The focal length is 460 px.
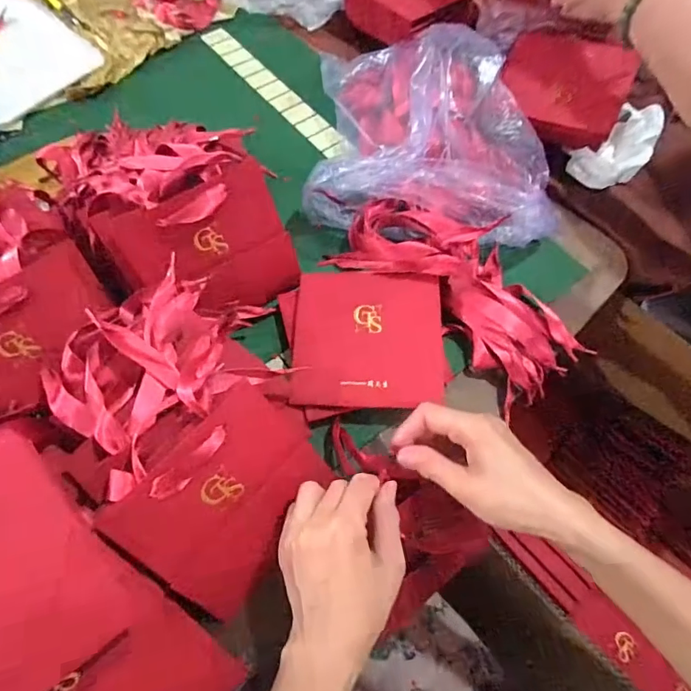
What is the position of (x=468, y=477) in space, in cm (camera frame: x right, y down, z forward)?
(8.8, 9.4, 33.1)

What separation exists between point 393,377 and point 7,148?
0.566 meters

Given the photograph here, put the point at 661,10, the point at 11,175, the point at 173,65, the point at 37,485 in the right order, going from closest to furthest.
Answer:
1. the point at 37,485
2. the point at 661,10
3. the point at 11,175
4. the point at 173,65

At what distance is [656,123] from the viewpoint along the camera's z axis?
1.795ft

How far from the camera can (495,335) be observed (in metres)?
0.444

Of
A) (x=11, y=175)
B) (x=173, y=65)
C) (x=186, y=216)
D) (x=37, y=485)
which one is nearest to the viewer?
(x=37, y=485)

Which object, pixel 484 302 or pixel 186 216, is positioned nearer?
pixel 186 216

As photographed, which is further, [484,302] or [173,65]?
[173,65]

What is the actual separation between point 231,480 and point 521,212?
14.57 inches

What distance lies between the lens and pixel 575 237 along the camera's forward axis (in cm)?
53.2

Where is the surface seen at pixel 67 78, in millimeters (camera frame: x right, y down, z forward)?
(-373, -358, 617)

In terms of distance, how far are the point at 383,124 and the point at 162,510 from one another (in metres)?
0.489

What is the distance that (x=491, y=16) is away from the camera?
1.974ft

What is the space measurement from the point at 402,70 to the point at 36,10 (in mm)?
553

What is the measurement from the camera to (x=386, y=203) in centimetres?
51.2

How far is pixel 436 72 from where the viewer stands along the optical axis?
0.506 meters

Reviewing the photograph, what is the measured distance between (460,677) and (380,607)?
0.231 m

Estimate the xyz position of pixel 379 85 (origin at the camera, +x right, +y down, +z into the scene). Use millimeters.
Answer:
(43, -328, 582)

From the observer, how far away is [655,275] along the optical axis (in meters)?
0.555

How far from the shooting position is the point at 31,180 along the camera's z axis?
554mm

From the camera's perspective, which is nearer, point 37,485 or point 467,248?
point 37,485

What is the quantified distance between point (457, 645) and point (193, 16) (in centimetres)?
90.1

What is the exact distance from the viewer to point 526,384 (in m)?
0.437
